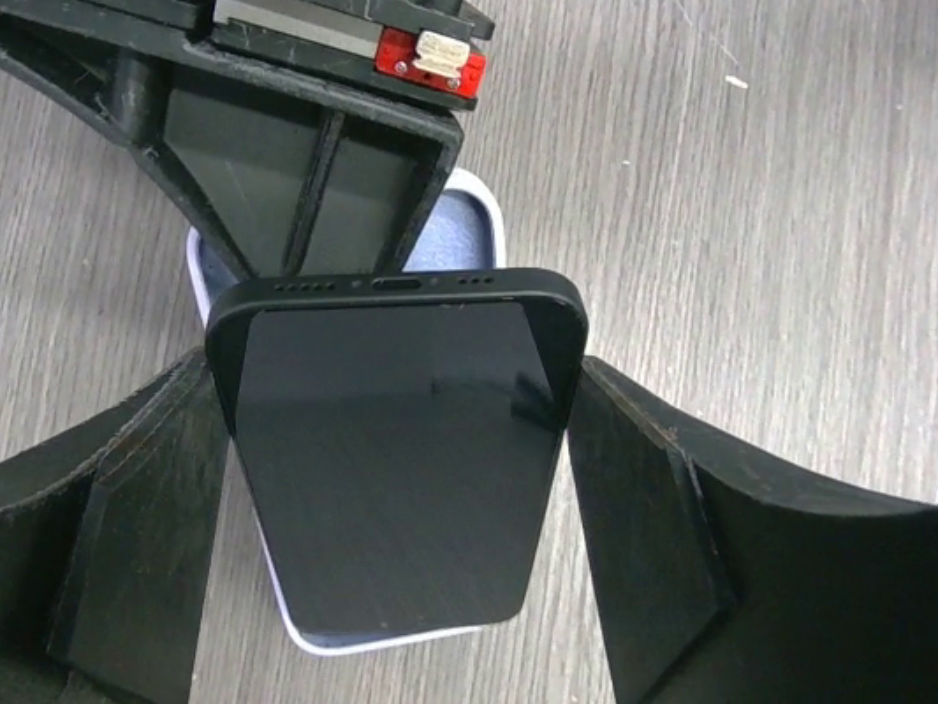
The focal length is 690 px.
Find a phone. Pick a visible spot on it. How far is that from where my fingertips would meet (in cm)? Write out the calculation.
Where the fingertips would meet: pixel (401, 370), depth ≈ 14.9 cm
Phone: pixel (398, 405), depth ≈ 13.8 cm
Forward = object depth - fingertip depth = 13.8 - 14.9 = -1.1 cm
Right of the fingertips ≈ 0.0 cm
Down from the fingertips ≈ 0.6 cm
Straight-line distance = sqrt(forward^2 + right^2 + down^2) = sqrt((-1.1)^2 + 0.0^2 + 0.6^2) = 1.3 cm
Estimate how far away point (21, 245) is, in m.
0.229
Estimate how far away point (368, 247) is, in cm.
15.3
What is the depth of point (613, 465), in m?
0.115
